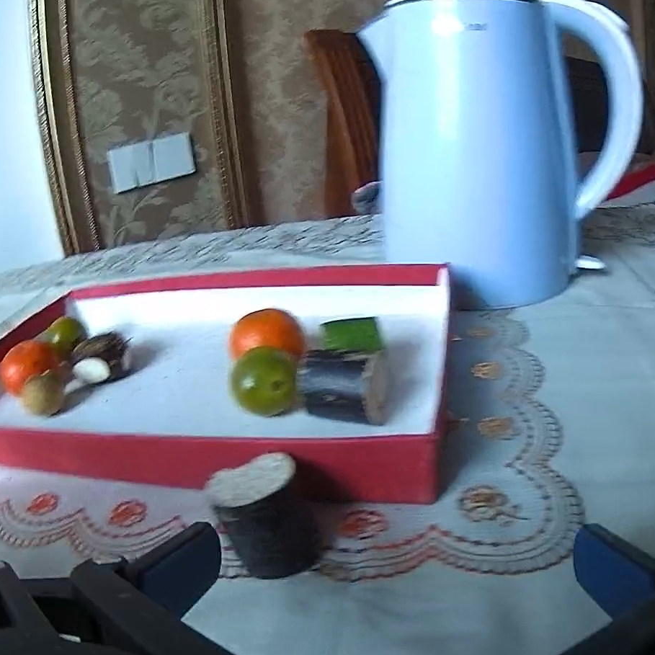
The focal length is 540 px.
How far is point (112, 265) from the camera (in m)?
0.58
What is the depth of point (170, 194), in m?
1.00
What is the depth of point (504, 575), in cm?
17.6
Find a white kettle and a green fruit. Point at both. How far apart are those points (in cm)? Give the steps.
White kettle: at (482, 189), depth: about 34.8 cm
Green fruit: at (261, 381), depth: about 25.2 cm
Difference in the image plane: about 18.3 cm
Depth difference = 34.8 - 25.2 = 9.6 cm
Distance = sqrt(difference in the image plane^2 + depth difference^2) = sqrt(18.3^2 + 9.6^2) = 20.7 cm
